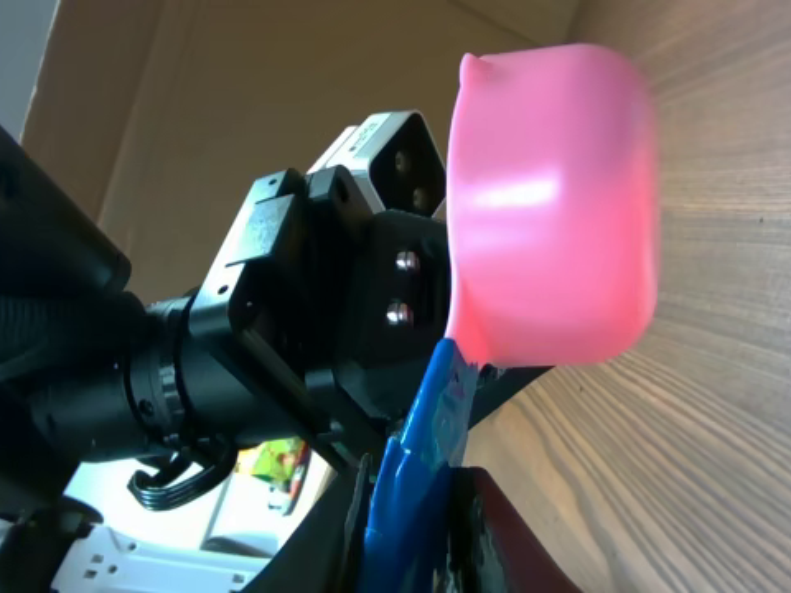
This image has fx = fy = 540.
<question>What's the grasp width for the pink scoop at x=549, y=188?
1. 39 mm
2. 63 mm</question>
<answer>1</answer>
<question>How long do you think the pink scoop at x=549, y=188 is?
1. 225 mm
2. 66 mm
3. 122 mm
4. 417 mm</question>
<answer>2</answer>
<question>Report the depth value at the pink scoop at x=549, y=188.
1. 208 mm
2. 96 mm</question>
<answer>2</answer>
